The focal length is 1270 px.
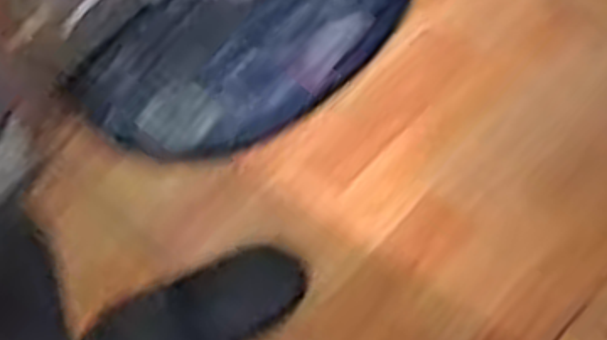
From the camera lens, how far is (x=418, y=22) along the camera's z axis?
176.0cm

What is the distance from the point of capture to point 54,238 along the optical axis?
152.4 cm

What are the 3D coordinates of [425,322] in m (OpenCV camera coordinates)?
(0.140, 0.174, 1.467)

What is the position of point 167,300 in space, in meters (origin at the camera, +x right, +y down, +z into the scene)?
(-0.159, 0.153, 1.540)

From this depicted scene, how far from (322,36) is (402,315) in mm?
441

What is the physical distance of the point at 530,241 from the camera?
1589mm

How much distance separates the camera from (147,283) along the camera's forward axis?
153.8 centimetres

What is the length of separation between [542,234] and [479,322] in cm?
14.2

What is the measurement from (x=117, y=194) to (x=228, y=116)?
191 mm

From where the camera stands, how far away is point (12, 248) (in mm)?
1503

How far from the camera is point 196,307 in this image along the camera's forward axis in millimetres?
1541

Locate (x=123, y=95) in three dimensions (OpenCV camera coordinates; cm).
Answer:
(-22.2, -9.4, 159.9)

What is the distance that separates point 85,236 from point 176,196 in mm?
117

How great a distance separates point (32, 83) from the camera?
5.033ft

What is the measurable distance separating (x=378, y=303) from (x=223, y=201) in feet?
0.792

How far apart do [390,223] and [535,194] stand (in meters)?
0.190

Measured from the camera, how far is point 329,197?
1585mm

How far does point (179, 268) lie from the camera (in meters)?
1.549
